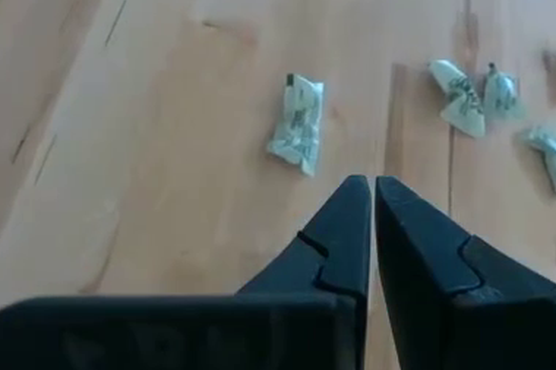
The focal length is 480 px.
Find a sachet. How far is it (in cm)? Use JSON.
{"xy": [297, 123], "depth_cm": 26.7}
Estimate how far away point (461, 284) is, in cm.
6.2
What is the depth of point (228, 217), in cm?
24.1
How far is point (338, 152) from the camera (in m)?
0.28
